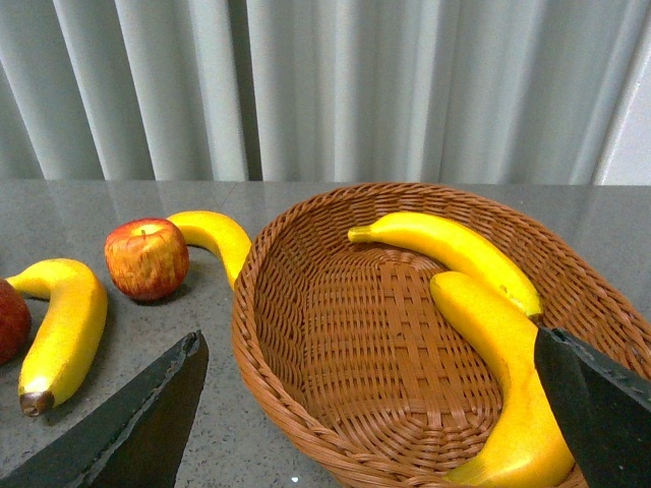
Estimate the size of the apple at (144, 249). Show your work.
Physical span ≈ 7.4 cm
Opposite edges: (135, 220), (160, 297)
Apparent span = √((160 − 135)² + (297 − 220)²) = 81 px
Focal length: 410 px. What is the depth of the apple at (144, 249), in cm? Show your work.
Distance = focal length × physical span / apparent span = 410 × 7.4 / 81 = 37.5 cm
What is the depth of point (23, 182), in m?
0.65
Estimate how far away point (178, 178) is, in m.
0.66
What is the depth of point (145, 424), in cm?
7.1
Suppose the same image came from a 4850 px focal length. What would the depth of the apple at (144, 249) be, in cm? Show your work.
Distance = focal length × physical span / apparent span = 4850 × 7.4 / 81 = 443.1 cm
